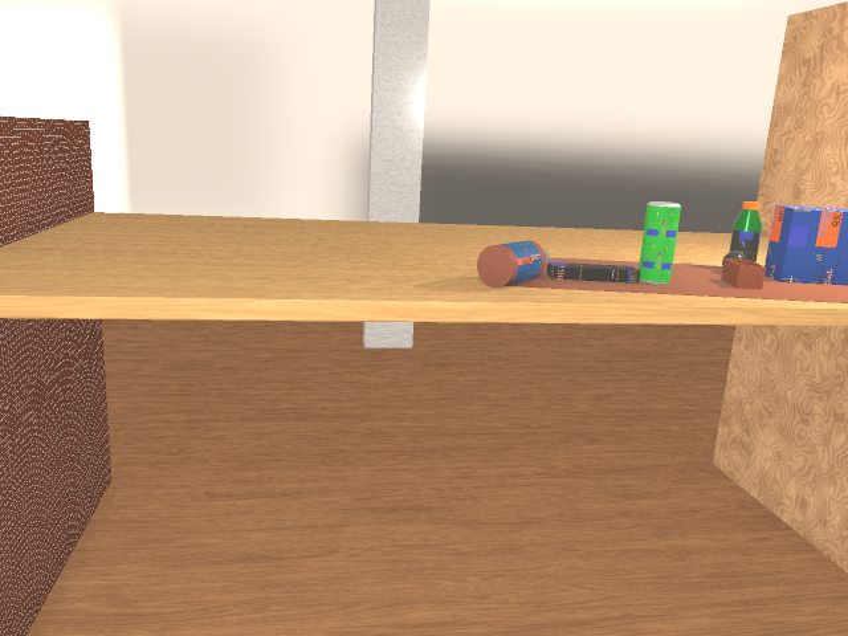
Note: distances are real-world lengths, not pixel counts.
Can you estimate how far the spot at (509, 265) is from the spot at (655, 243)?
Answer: About 27.6 centimetres.
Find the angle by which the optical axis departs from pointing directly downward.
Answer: About 76°.
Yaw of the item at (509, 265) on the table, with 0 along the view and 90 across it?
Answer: About 38°.
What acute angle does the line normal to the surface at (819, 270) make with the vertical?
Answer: About 90°.
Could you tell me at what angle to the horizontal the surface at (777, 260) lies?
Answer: About 90°.
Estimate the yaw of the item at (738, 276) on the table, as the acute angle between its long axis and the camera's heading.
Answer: About 3°.
